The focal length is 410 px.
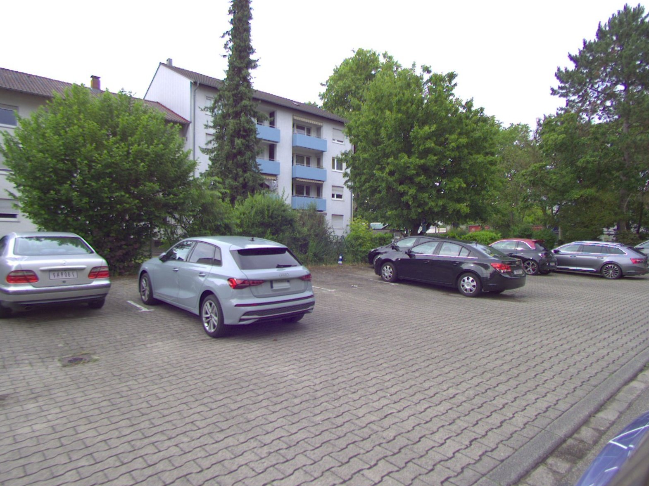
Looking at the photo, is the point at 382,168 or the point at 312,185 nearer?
the point at 382,168

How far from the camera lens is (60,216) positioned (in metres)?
10.4

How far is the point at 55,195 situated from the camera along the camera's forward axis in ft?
35.4

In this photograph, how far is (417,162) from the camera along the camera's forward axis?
1976 centimetres

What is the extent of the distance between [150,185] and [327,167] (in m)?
30.2

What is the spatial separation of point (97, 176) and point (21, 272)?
195 inches

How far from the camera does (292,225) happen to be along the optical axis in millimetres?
16493

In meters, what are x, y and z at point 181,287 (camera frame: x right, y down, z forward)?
(-2.49, 0.75, 6.94)

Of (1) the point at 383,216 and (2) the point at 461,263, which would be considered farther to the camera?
(1) the point at 383,216

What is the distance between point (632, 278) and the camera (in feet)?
57.1

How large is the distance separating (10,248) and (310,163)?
34761 millimetres

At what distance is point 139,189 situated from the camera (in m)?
10.7

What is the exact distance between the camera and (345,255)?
18.8 metres

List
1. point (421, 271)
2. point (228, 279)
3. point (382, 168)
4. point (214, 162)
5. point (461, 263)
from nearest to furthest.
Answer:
point (228, 279) < point (461, 263) < point (421, 271) < point (382, 168) < point (214, 162)

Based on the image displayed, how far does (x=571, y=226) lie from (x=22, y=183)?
29.9m

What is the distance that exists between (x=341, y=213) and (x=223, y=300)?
36.0 m

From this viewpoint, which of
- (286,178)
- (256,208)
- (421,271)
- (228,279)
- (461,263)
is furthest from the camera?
(286,178)

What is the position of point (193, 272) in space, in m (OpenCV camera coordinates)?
(-2.15, 0.46, 6.56)

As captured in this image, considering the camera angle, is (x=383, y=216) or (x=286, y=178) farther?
(x=286, y=178)

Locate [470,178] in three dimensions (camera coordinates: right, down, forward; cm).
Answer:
(706, -303, 2052)

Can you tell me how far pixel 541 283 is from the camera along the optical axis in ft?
47.6

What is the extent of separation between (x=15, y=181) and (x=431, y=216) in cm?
1739

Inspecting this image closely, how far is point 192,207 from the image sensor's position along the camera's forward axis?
1232 centimetres
